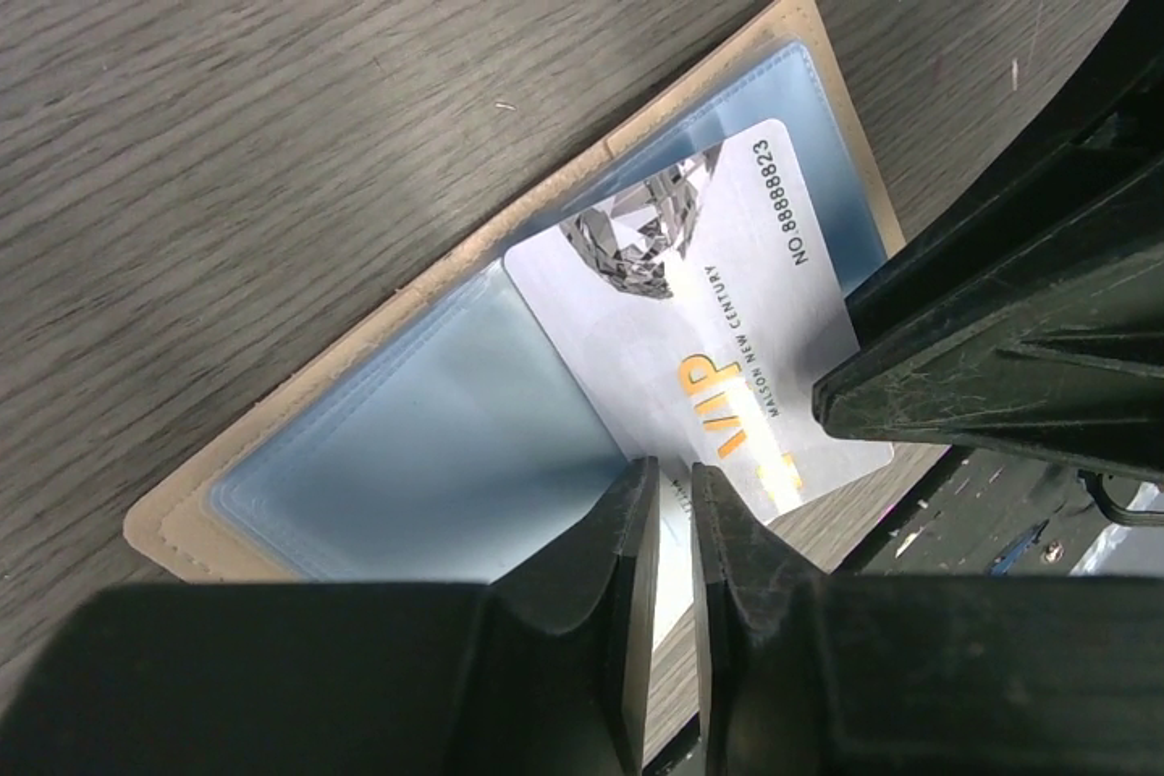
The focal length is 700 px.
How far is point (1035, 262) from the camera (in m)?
0.113
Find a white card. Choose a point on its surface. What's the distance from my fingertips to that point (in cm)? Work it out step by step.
Where the fingertips would meet: pixel (669, 476), depth ≈ 14.9 cm
White card: pixel (676, 283), depth ≈ 12.9 cm
Ahead = object depth − fingertip depth = 12.9 − 14.9 = -2.0 cm
Right of the fingertips ≈ 0.2 cm
Down from the fingertips ≈ -3.8 cm
Total distance = √(ahead² + right² + down²) = √((-2.0)² + 0.2² + (-3.8)²) = 4.3 cm
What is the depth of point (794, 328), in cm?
13.9
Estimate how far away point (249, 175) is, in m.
0.105
